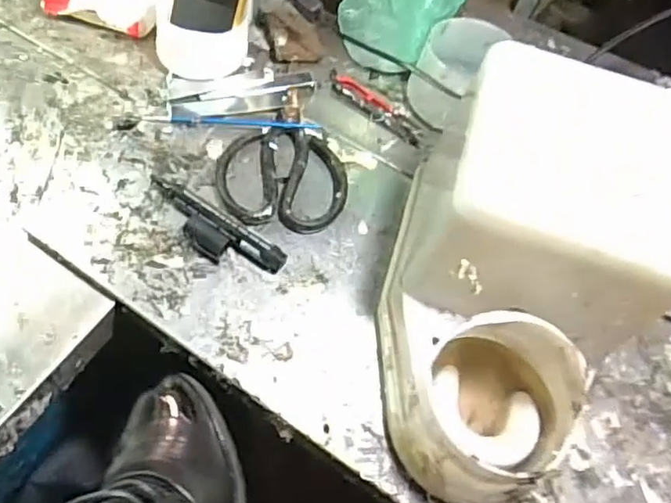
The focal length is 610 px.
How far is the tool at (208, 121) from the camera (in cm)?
54.7
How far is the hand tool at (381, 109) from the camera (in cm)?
57.5
